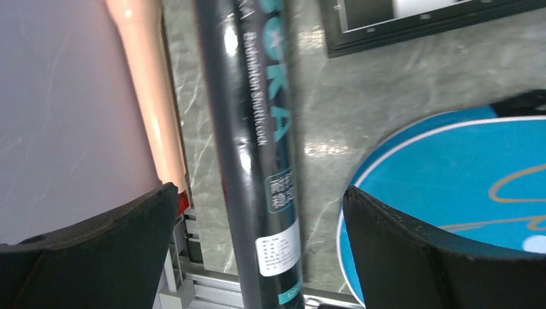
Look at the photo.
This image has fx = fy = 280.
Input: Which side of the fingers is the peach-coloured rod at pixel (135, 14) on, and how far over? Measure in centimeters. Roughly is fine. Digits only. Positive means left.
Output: 11
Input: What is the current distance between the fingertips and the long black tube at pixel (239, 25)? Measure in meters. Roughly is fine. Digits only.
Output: 0.11
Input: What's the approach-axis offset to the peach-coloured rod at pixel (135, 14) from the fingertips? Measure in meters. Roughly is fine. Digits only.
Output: 0.17
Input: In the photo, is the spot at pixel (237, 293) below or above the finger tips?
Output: below
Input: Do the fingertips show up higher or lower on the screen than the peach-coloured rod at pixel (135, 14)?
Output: lower
